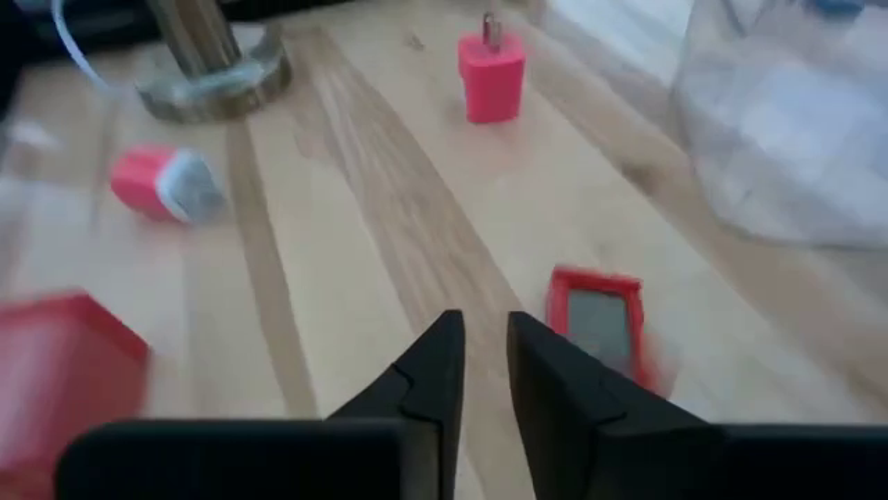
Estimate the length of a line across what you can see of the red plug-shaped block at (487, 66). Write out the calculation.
True size ≈ 3.6 cm
Edges: (460, 69), (523, 64)
Size in the image = sqrt((523 - 460)^2 + (69 - 64)^2) = 63 px
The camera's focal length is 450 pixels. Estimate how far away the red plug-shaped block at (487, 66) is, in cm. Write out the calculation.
Depth = focal length * true size / size in the image = 450 * 3.6 / 63 = 25.7 cm
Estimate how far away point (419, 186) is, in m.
0.240
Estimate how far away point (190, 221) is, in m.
0.228
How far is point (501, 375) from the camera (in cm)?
17.2
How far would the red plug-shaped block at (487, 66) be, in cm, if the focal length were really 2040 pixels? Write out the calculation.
Depth = focal length * true size / size in the image = 2040 * 3.6 / 63 = 116.6 cm
